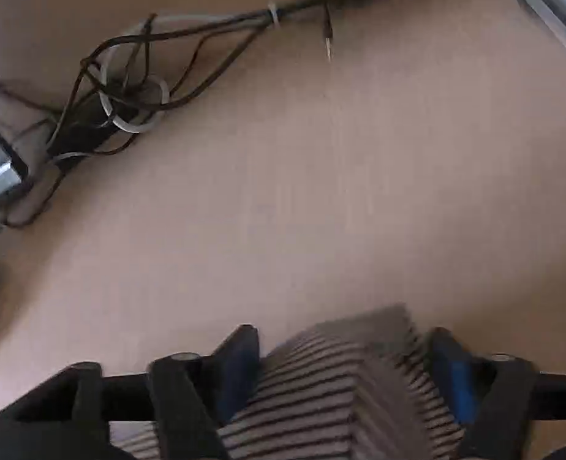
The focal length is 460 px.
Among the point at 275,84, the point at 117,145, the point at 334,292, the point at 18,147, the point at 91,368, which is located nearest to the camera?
the point at 91,368

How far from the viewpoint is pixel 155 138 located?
0.405 m

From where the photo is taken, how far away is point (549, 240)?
0.187 metres

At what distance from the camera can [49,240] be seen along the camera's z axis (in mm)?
402

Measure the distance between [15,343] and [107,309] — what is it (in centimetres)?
12.8

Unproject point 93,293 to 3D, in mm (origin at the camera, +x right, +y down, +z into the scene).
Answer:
(-142, 47, 320)

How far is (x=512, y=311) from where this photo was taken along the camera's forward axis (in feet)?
0.579

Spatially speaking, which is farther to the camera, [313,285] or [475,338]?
[313,285]

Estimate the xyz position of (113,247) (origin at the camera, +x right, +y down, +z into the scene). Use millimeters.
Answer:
(-132, 13, 341)

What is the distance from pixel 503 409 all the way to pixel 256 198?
23.8 centimetres

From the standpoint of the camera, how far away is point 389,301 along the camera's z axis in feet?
0.680

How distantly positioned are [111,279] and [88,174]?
162 millimetres

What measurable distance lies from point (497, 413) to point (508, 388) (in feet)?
0.033

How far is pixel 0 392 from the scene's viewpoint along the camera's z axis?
316 mm

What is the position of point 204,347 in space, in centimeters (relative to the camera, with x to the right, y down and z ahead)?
(-4.2, 6.2, 23.8)

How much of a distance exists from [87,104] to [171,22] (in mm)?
123

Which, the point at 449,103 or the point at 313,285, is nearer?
the point at 313,285

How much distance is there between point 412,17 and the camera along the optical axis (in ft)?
1.101

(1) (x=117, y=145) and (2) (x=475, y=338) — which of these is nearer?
(2) (x=475, y=338)

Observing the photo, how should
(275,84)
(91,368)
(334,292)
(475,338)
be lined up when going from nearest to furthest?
1. (91,368)
2. (475,338)
3. (334,292)
4. (275,84)

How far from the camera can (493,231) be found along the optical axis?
0.669ft

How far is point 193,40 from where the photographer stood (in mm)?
432

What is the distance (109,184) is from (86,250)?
71 mm
